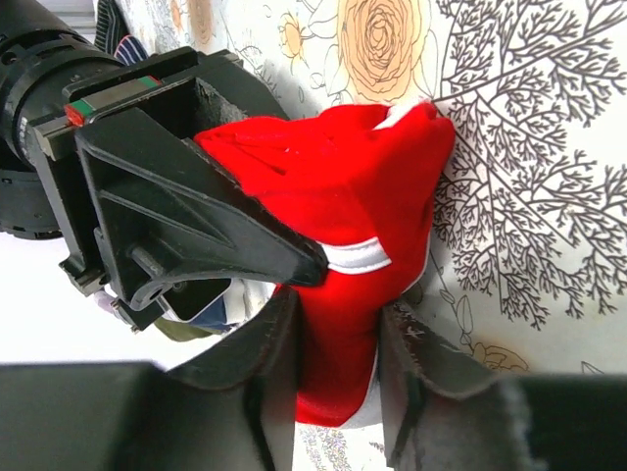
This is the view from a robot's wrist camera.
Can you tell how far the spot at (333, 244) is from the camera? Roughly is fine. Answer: Around 0.11 m.
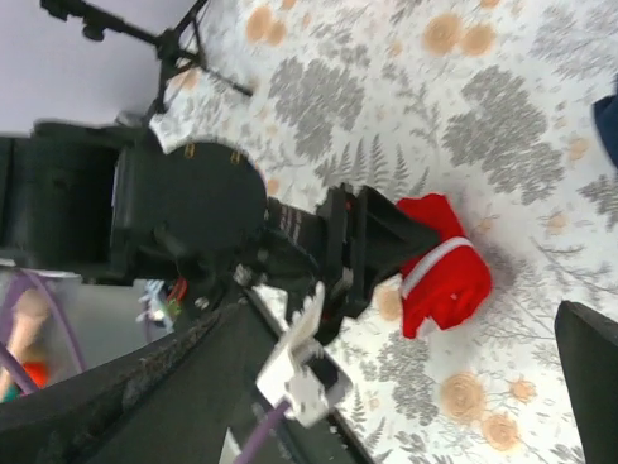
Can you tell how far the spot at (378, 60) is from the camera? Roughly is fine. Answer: Around 0.55 m.
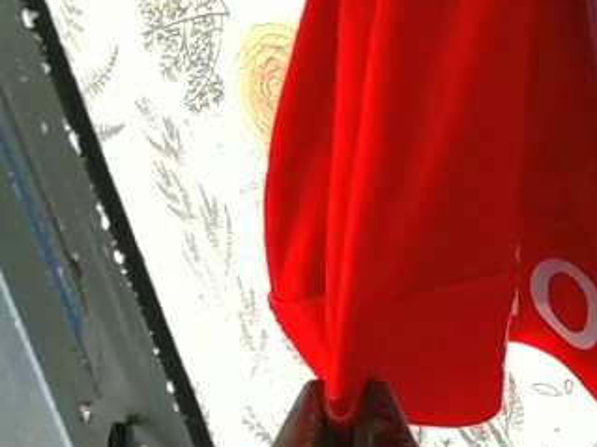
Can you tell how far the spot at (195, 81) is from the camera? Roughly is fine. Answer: Around 0.27 m.
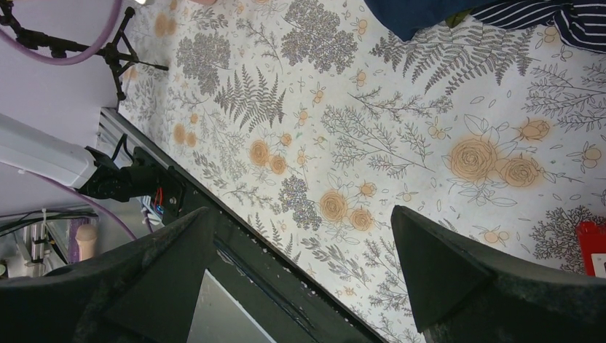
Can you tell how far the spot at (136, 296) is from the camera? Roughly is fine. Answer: Around 0.08 m.
